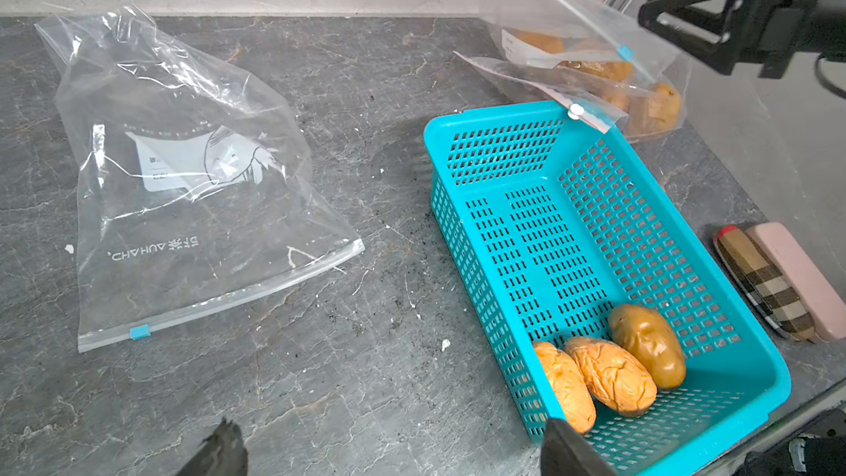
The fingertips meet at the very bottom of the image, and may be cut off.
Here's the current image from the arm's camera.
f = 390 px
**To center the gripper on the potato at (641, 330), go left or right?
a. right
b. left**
a

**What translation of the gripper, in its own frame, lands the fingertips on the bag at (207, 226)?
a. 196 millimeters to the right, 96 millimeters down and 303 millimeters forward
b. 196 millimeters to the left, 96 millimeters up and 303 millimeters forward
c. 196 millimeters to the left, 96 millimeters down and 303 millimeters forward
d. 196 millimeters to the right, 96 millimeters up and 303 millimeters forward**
c

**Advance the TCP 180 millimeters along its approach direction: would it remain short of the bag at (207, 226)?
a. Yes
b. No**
a

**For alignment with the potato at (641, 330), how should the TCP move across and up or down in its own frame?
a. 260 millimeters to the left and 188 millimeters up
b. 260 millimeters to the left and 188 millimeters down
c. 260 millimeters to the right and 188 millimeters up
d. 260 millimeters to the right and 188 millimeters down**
d

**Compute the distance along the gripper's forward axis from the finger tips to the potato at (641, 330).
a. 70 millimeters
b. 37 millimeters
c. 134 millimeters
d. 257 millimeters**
d

